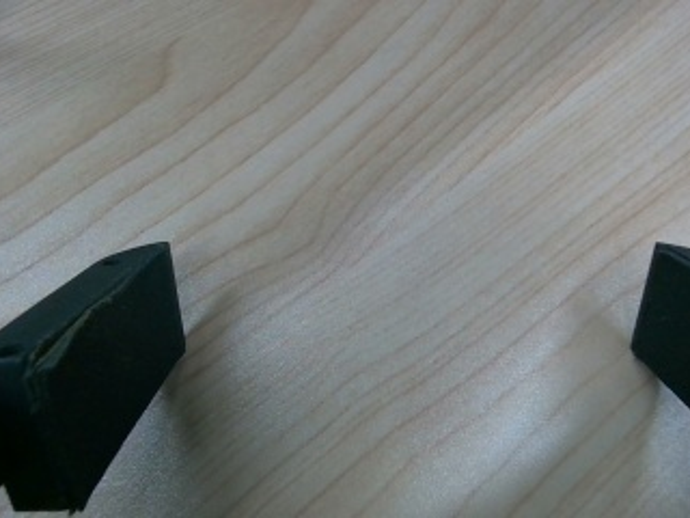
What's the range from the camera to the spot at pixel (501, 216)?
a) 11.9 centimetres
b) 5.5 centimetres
a
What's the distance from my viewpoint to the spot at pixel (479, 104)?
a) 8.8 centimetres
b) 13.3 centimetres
b
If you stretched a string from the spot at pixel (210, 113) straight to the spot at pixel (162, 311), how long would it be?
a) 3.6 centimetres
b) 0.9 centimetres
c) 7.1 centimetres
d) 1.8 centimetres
c
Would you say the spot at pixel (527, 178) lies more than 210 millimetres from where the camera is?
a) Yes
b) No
b
